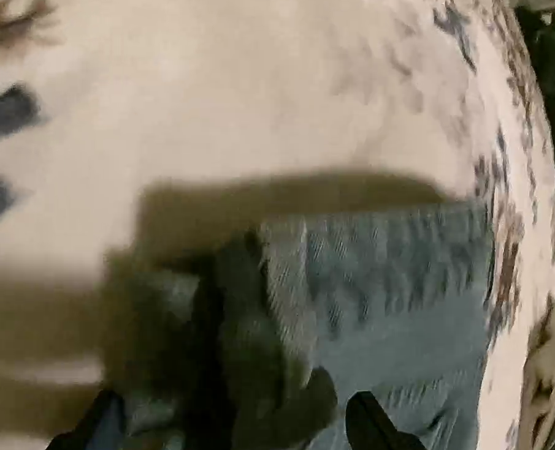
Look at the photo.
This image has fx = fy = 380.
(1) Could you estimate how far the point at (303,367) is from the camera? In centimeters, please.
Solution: I'd say 10.0 cm.
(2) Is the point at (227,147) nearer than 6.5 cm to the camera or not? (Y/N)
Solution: N
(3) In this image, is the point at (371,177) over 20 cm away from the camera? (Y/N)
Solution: N
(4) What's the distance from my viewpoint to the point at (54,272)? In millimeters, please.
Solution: 89 mm, roughly.
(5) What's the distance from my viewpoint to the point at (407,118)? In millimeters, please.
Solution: Roughly 182 mm from the viewpoint.
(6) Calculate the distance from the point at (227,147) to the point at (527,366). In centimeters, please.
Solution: They're about 48.4 cm apart.
